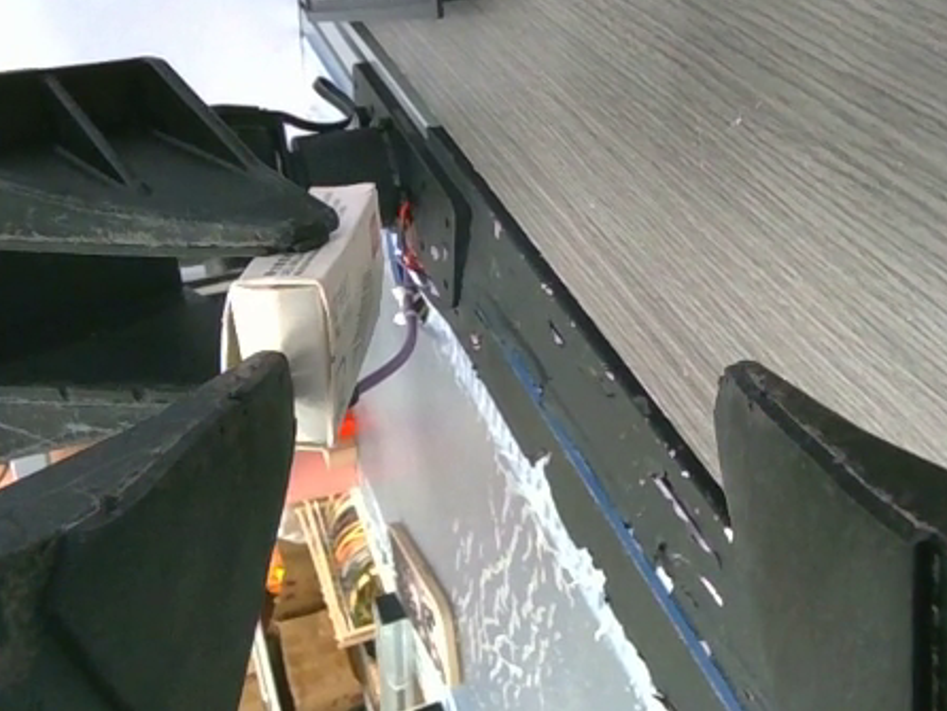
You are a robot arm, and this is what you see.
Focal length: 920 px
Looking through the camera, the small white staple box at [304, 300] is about 0.145 metres away.
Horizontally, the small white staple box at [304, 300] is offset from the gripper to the left.
